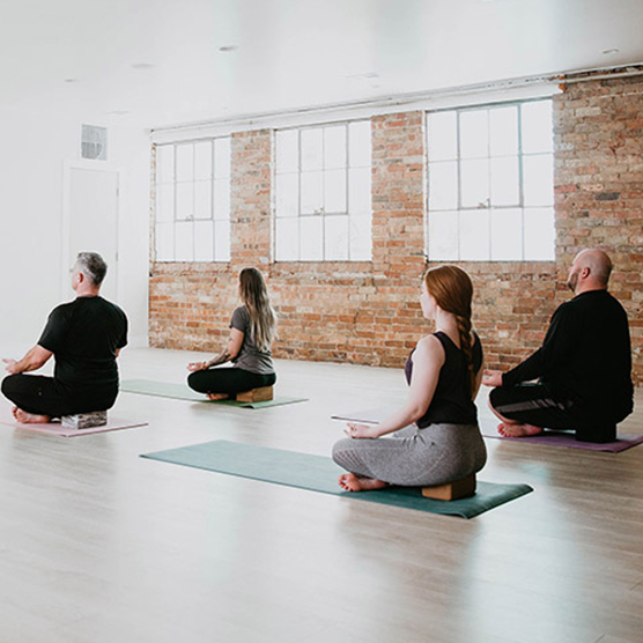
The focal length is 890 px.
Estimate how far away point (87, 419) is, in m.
5.309
